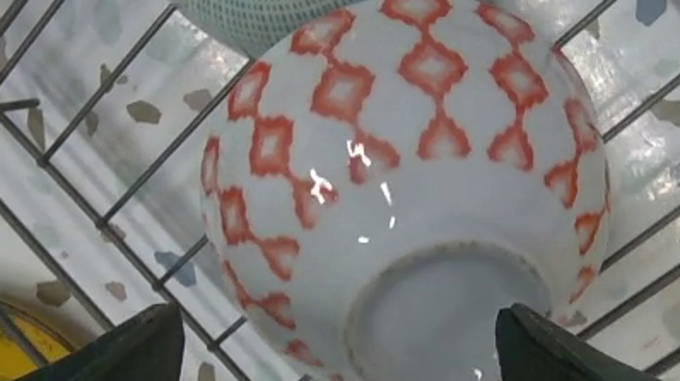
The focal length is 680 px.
Depth-wise, along the approach, the patterned bowl at [404, 168] lies in front of the fingers by 2.2 centimetres.
The off-center distance of the patterned bowl at [404, 168] from the gripper centerline is 1.4 centimetres right.
